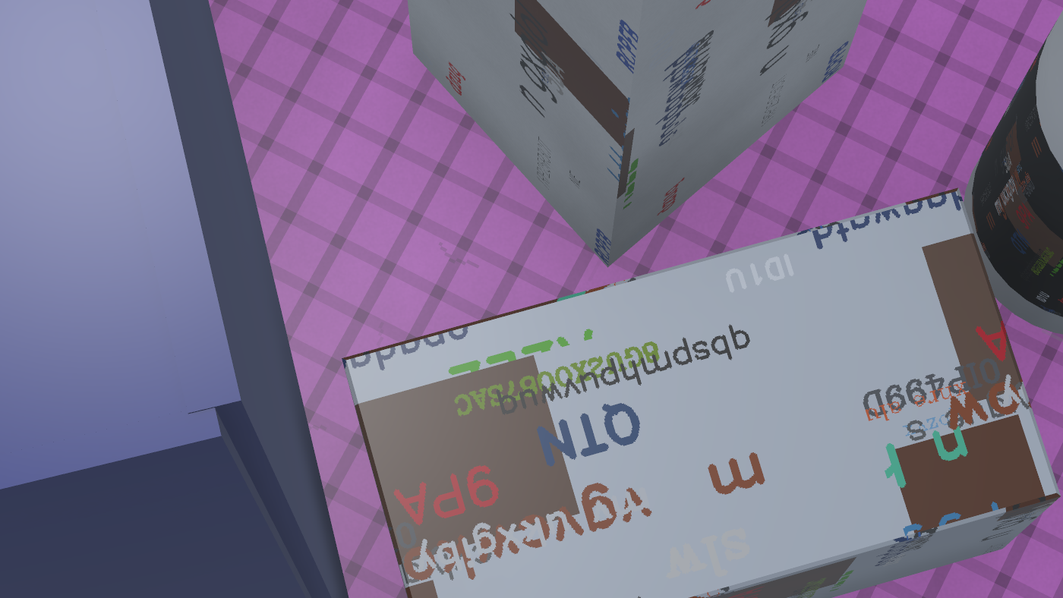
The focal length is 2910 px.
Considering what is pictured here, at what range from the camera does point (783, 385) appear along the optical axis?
22.97 inches

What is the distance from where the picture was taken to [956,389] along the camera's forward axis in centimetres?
58.4

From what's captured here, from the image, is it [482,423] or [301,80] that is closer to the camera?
[482,423]

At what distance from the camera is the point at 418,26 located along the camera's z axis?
64.8 cm

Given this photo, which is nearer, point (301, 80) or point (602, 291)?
point (602, 291)

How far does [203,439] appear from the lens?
13.48 inches

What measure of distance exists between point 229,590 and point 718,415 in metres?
0.153

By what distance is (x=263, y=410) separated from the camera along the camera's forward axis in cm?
40.5

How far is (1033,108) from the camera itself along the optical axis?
575 mm

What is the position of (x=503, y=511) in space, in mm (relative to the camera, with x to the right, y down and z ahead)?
(-5, 42, 577)

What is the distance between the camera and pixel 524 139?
0.640 m

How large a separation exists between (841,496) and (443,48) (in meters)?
0.140

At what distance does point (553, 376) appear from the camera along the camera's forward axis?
0.584 m

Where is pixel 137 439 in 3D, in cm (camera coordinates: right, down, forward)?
(-4.6, 1.7, 34.2)

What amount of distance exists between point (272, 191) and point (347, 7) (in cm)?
4.7

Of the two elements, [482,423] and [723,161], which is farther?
[723,161]

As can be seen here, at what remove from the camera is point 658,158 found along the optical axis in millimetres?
603

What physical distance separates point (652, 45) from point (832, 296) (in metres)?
0.093

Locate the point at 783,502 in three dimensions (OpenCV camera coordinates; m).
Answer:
(0.050, 0.040, 0.578)

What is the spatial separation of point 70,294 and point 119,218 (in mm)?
11

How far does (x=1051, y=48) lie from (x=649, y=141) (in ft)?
0.267
